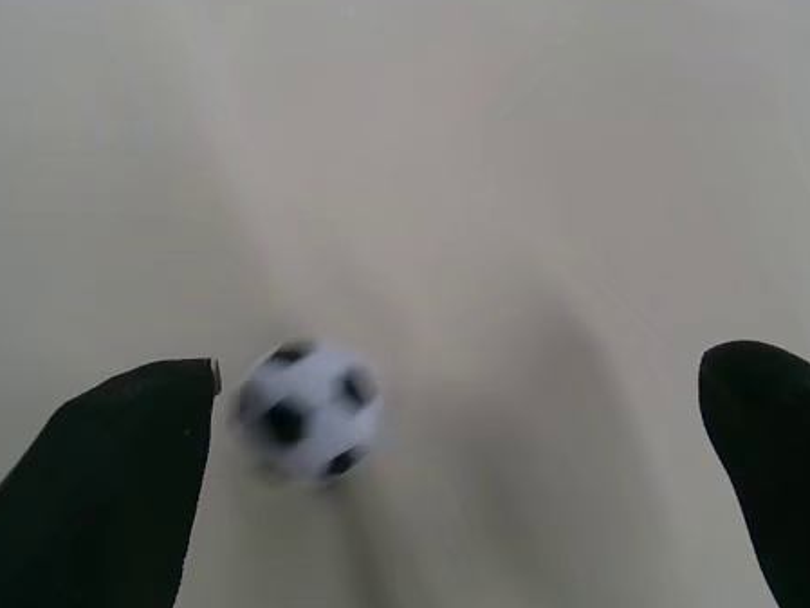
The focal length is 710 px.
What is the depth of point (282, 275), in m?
0.129
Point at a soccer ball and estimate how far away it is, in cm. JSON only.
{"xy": [311, 410], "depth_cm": 10.7}
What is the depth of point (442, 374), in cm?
12.4
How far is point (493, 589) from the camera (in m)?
0.109
